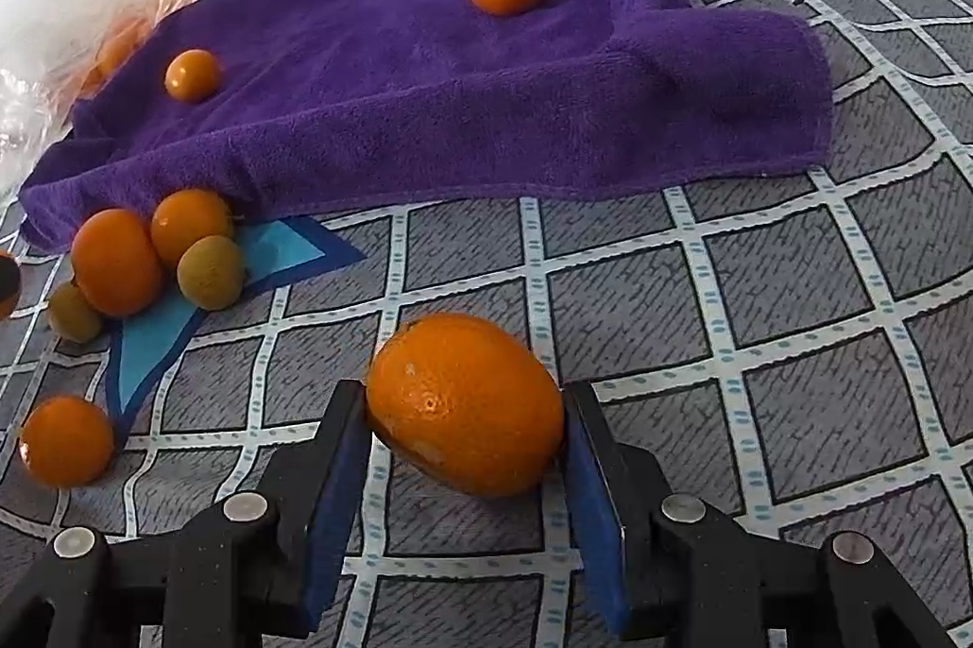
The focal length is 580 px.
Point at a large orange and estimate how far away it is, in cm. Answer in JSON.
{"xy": [460, 400], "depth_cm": 9.6}
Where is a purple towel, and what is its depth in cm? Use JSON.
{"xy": [413, 127], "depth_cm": 17.3}
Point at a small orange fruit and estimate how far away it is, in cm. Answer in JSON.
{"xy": [119, 273], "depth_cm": 18.8}
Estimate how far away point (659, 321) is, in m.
0.133
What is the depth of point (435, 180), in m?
0.184
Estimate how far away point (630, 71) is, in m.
0.146
